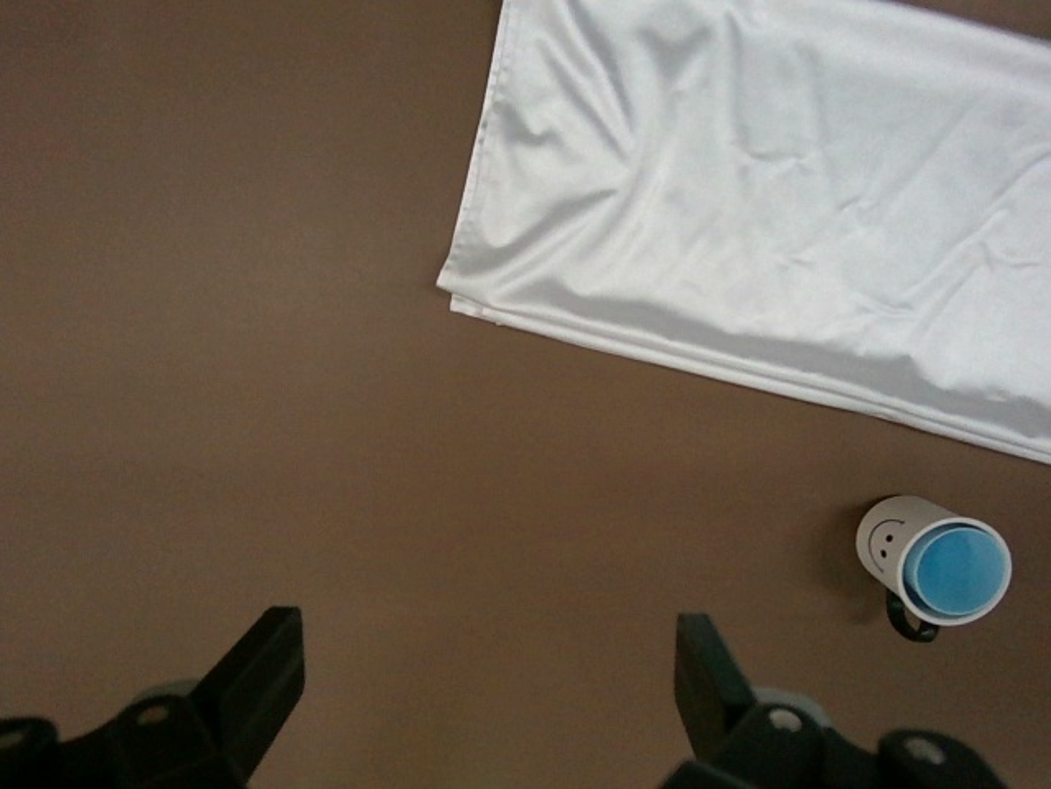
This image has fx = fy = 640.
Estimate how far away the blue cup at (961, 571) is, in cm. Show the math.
True span ≈ 8.5 cm
Opposite edges: (904, 571), (1009, 571)
Span in the image = 1009 − 904 = 105 px
Depth = focal length × true span / span in the image = 640 × 8.5 / 105 = 51.8 cm
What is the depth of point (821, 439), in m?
0.60
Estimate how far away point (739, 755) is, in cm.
9.6
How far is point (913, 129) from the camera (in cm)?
56.4
